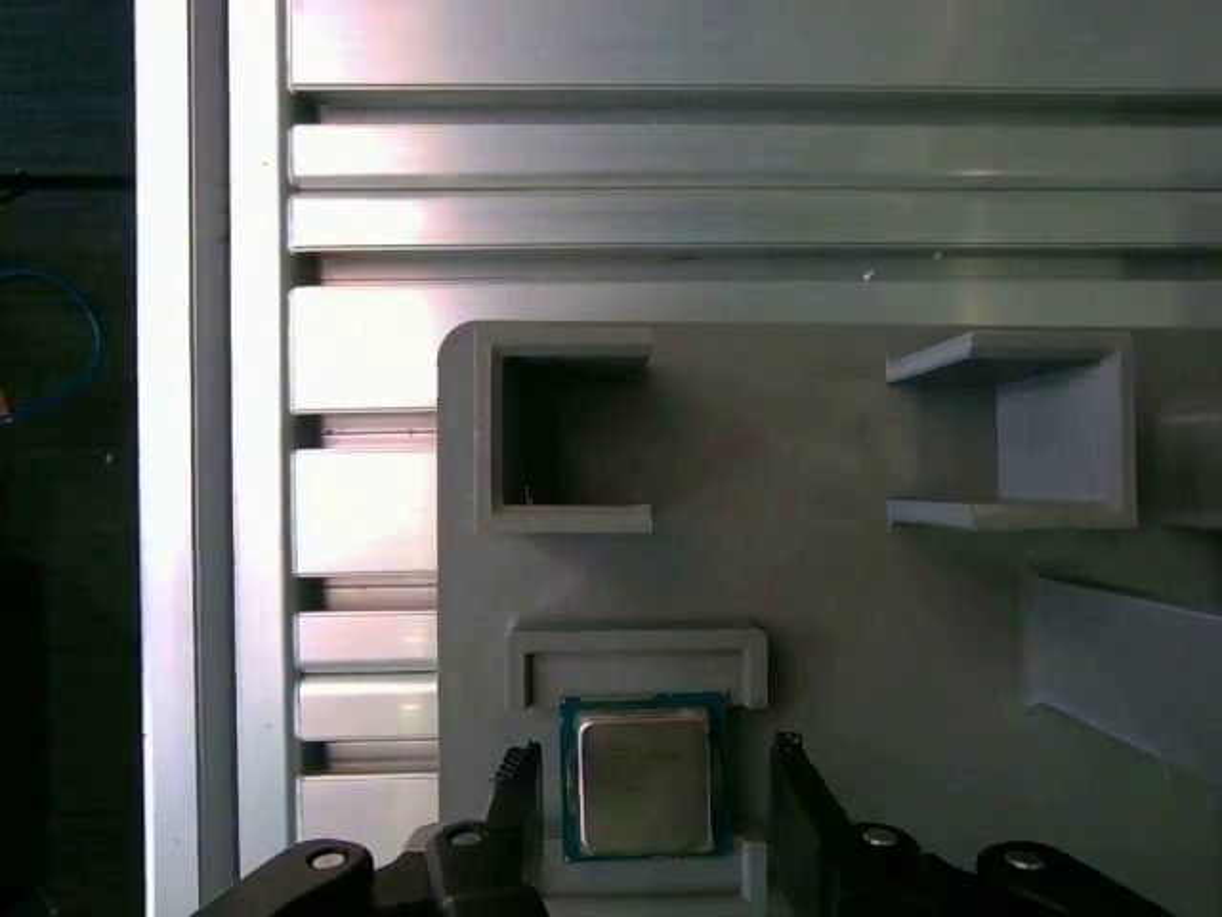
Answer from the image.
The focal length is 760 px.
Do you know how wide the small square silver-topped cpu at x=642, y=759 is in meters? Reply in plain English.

Somewhere near 0.029 m.

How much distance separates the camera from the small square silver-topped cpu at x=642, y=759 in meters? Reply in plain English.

It's 0.164 m away.

